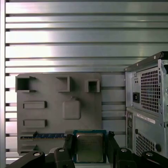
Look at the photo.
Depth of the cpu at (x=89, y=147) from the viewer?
14.3 cm
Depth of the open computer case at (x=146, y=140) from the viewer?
24.7 cm
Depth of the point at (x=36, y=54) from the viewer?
36.9 cm
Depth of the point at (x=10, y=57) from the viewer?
36.7 cm
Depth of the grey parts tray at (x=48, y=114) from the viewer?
35.5 cm
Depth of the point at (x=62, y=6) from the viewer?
37.4 cm
